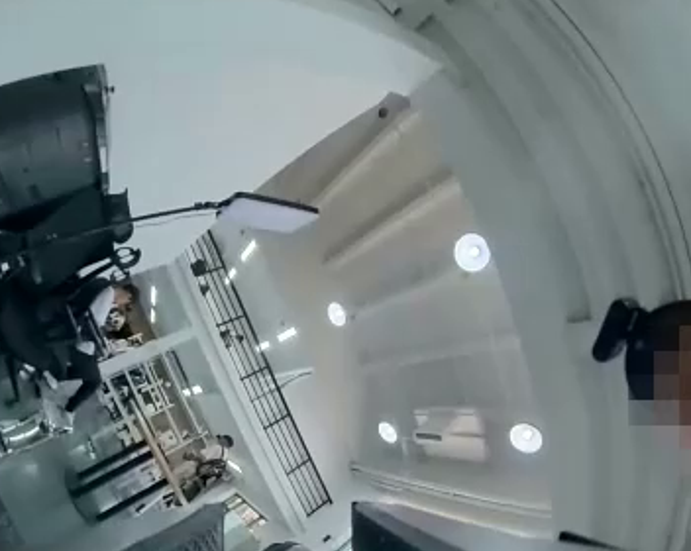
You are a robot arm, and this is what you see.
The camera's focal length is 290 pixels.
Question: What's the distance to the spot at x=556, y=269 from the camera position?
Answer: 1.38 m.

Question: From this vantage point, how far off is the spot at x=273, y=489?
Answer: 4.81 m.

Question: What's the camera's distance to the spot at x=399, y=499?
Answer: 5.01 m.

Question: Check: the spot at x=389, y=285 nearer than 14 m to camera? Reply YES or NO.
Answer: YES.

